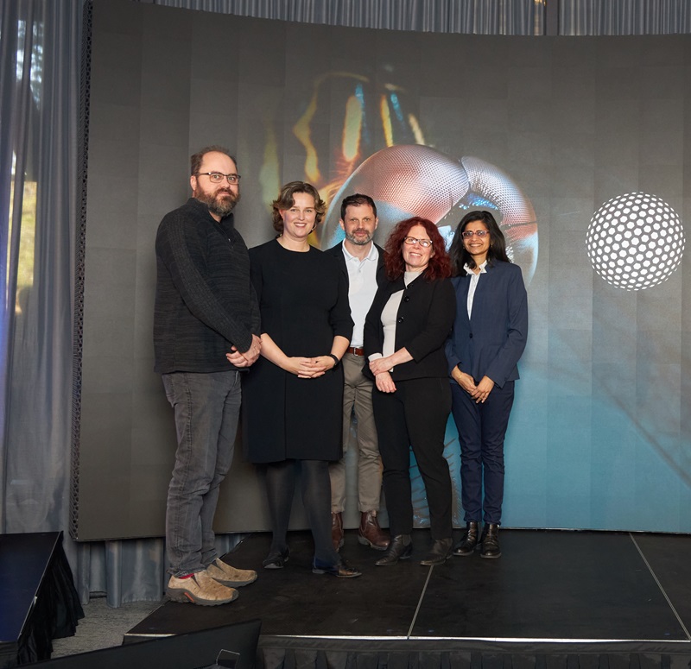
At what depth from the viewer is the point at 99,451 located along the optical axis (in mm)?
3291

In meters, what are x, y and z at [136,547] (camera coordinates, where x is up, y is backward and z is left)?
(-1.00, -3.51, 0.98)

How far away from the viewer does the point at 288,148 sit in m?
3.54

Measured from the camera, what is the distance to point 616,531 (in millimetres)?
3609

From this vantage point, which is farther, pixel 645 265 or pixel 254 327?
pixel 645 265

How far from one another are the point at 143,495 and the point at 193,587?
973 mm

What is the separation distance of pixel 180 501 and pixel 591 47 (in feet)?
9.49

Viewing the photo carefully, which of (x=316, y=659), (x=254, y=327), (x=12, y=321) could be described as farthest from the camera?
(x=12, y=321)

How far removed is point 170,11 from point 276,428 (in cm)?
197

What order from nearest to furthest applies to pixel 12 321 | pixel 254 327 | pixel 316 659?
pixel 316 659 < pixel 254 327 < pixel 12 321

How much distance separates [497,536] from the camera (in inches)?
130

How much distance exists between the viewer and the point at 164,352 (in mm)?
2498

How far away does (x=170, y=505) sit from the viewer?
8.16 ft

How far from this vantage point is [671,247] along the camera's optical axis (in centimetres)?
361

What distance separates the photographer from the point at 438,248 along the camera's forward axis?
2.99 metres

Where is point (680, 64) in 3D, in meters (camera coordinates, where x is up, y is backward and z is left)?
(1.31, -3.63, -1.62)

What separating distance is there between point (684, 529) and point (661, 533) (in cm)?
11

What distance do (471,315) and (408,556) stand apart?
1.03 m

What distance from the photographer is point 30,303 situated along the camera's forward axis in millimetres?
3318

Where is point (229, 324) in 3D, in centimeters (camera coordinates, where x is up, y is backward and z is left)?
(3, -247, 38)

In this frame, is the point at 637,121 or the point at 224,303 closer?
the point at 224,303

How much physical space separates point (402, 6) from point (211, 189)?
2.03 metres
